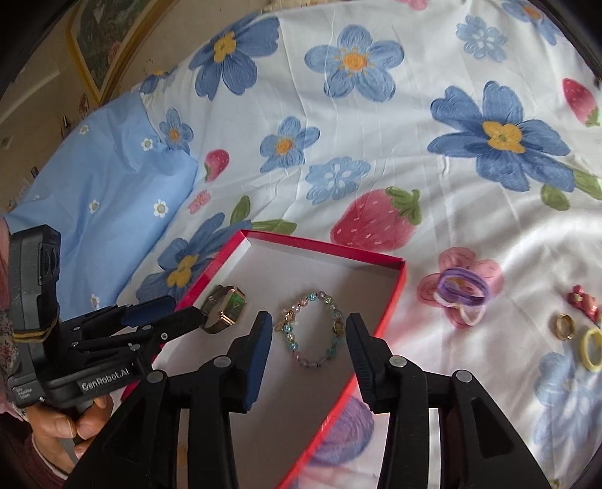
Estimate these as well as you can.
Looking through the camera, the flowered bedsheet @ column 376, row 158 is about 34.3 cm away.
Out of the surface at column 287, row 358 and the plain blue pillow @ column 112, row 187, the one further from the camera is the plain blue pillow @ column 112, row 187.
From where the picture was taken, the surface at column 346, row 196 is about 32.6 cm away.
How much farther the surface at column 159, row 122 is than the surface at column 246, row 437 from the camera: 41.5 cm.
Out of the surface at column 464, row 176 and the surface at column 323, row 192, the one further from the camera is the surface at column 323, row 192.
The surface at column 247, row 127 is at a depth of 47.3 cm.
